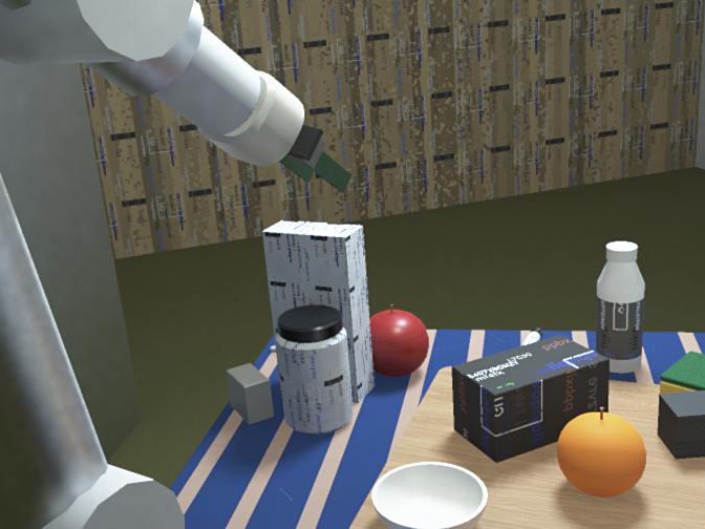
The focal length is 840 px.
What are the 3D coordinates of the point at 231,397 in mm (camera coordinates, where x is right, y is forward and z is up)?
(-128, 884, -140)

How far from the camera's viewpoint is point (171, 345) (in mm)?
2646

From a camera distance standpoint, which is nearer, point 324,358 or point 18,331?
point 18,331

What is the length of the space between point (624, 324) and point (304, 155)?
0.46m

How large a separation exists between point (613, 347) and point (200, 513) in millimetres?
462

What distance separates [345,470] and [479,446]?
125mm

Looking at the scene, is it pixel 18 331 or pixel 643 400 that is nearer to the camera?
pixel 18 331

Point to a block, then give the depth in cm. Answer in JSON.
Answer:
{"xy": [250, 394], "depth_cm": 84.3}

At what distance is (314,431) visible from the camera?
2.680ft

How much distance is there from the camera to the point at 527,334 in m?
1.01

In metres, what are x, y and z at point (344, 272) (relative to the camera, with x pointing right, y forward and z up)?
(-0.008, 0.834, -0.008)

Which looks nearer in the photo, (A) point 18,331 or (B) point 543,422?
(A) point 18,331

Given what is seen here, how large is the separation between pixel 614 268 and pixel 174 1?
57.7cm

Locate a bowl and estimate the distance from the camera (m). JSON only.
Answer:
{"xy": [429, 496], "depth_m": 0.704}

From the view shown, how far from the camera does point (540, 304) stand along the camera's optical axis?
2746 mm

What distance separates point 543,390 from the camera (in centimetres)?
75.9

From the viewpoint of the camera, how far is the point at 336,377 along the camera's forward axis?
807mm

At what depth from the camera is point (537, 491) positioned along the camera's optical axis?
0.71 m

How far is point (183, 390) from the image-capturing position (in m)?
2.34

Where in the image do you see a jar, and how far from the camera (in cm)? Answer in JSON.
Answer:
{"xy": [314, 369], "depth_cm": 79.5}
